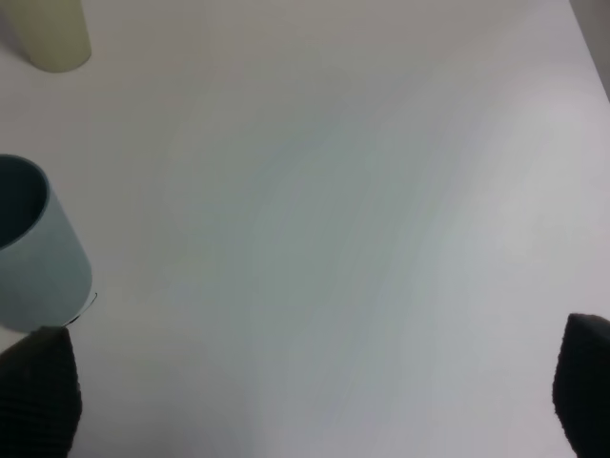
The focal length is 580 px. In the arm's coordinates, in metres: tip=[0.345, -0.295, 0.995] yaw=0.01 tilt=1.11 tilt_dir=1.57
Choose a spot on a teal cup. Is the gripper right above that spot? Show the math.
Teal cup: at (29, 252)
Where the gripper would land: below the image
Error right in the image ≈ -0.112 m
Error up in the image ≈ 0.099 m
Image right, in the arm's axes = (cos(yaw), sin(yaw)) = (cos(0.01), sin(0.01)) = (1.000, 0.010)
Image up, in the arm's axes = (-sin(yaw), cos(yaw)) = (-0.010, 1.000)
Move = error right · image right + error up · image up = -0.112 · (1.000, 0.010) + 0.099 · (-0.010, 1.000) = (-0.113, 0.098) m
Target = tip + move = (0.345, -0.295) + (-0.113, 0.098) = (0.232, -0.197) m
Length of the move = √((-0.113)² + 0.098²) = 0.150 m
Lined up (within 0.02 m)? 0.150 ≥ 0.02, so no
